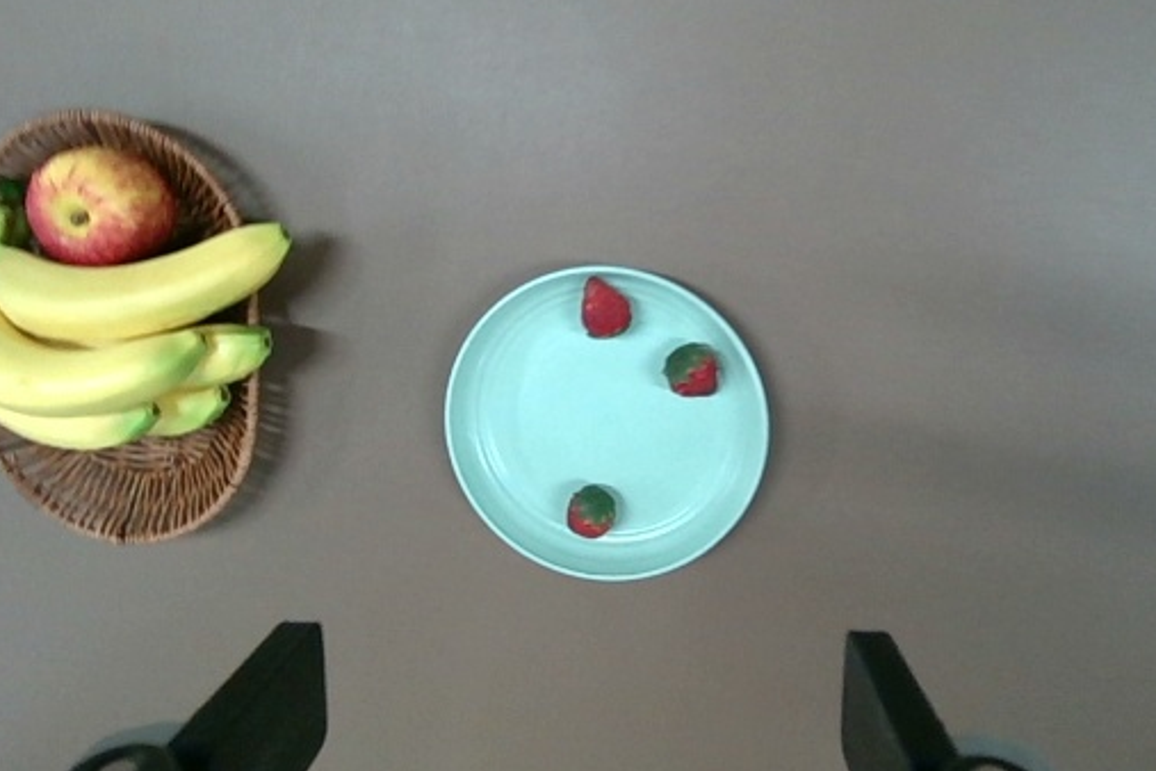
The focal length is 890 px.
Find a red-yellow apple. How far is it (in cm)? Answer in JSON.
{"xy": [101, 204], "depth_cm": 50.1}
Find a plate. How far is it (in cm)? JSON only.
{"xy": [534, 439], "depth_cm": 57.0}
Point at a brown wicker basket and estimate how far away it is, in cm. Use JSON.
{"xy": [133, 475], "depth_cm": 60.3}
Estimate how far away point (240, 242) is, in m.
0.50
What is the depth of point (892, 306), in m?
0.53
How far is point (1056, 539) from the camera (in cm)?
54.4
